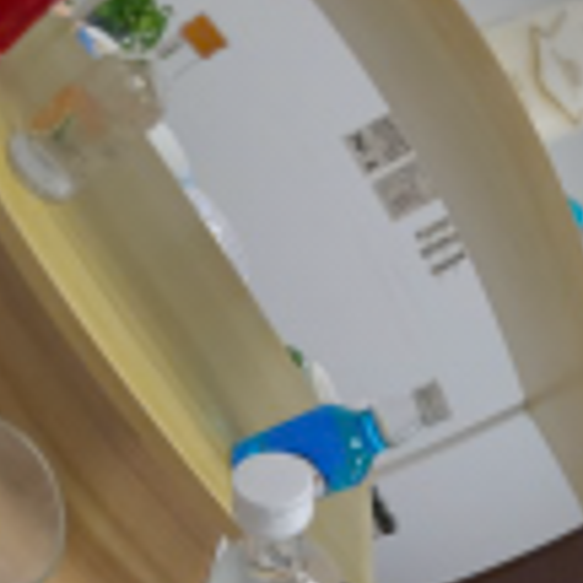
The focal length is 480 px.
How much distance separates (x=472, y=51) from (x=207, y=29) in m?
0.094

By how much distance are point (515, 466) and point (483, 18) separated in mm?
2219

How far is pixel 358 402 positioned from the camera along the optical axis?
218.1cm

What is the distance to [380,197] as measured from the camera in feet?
6.292

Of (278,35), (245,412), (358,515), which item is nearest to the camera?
(245,412)

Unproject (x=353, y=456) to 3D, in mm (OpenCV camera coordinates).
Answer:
(27, 68, 189)

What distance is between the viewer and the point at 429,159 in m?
0.280

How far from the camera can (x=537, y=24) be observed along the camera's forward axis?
0.135 metres

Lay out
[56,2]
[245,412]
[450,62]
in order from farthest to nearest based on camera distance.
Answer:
[245,412] > [56,2] > [450,62]

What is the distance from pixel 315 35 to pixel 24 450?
1979 mm

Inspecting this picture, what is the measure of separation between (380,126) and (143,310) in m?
1.826

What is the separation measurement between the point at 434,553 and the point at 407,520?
1.150 ft

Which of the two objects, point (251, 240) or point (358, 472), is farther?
point (251, 240)

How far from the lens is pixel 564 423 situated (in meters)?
0.235

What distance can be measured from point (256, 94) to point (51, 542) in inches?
76.53

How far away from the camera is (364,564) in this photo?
289mm

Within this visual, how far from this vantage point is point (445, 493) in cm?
229.3

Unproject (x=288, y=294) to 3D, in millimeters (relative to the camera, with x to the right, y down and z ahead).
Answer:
(-10, 10, 2070)

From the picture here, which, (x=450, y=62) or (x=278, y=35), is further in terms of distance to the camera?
(x=278, y=35)

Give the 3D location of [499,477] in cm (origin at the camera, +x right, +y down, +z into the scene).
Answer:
(115.2, 96.6, 224.4)

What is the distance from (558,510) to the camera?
2284 mm

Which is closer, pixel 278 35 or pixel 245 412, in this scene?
pixel 245 412

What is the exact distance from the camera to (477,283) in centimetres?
198.7
